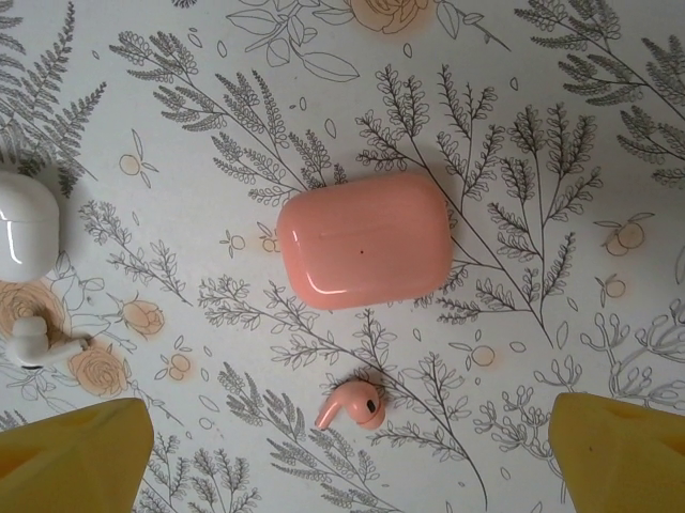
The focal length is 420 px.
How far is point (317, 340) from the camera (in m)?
0.175
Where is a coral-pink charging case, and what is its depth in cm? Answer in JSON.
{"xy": [365, 243], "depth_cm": 14.0}
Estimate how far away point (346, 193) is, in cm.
14.2
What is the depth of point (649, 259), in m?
0.150
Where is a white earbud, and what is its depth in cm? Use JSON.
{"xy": [29, 352], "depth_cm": 17.9}
